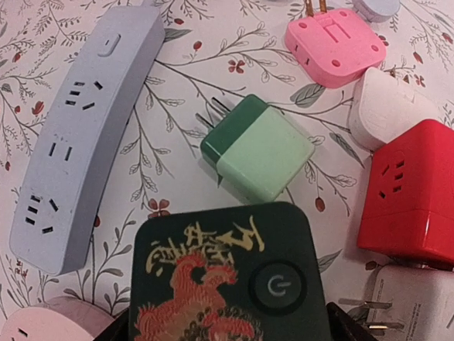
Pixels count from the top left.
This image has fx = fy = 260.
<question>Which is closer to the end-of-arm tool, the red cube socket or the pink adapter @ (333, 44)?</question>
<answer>the red cube socket</answer>
